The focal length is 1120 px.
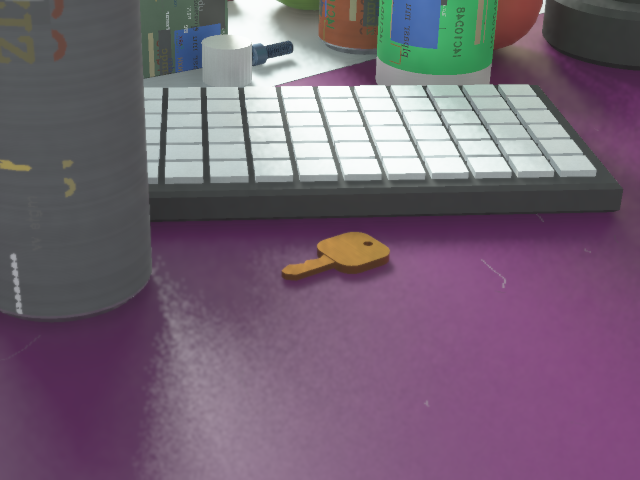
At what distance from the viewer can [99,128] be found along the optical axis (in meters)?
0.368

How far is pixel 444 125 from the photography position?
0.538 meters

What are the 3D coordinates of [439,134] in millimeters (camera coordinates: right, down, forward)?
(56, -49, 520)

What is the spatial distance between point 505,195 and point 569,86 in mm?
184

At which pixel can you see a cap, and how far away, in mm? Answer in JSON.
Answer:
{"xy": [226, 61], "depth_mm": 610}

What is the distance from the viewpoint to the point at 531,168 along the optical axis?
0.487m

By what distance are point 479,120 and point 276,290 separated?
6.57 inches

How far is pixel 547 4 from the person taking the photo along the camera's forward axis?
69.8 cm

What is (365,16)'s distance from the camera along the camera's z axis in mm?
661

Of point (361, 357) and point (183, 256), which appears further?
point (183, 256)

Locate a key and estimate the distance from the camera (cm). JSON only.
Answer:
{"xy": [342, 256], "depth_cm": 43.9}

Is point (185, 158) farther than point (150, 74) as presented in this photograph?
No

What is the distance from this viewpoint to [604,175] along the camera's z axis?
490 mm

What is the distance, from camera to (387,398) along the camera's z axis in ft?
1.186

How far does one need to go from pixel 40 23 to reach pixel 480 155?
0.224 metres

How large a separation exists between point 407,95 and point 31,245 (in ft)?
0.809

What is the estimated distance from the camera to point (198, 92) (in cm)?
56.1

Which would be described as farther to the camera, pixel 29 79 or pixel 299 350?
pixel 299 350

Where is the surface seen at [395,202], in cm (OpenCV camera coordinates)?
(3.2, -1.6, 47.4)
